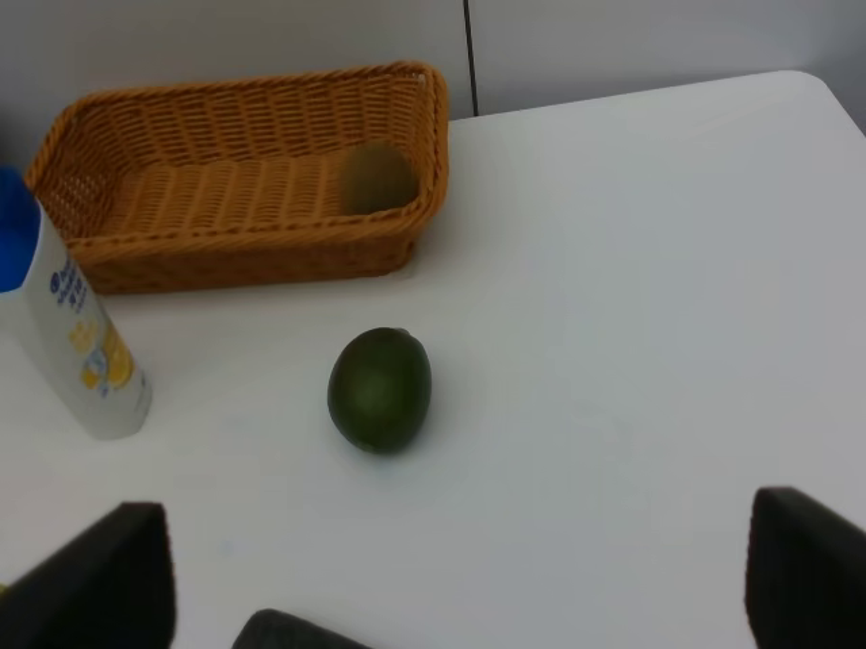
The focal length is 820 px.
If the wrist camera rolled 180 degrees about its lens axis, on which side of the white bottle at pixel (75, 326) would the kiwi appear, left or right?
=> left
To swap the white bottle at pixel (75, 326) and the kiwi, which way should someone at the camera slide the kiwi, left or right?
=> left
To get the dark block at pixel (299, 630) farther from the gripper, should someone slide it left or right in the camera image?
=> left
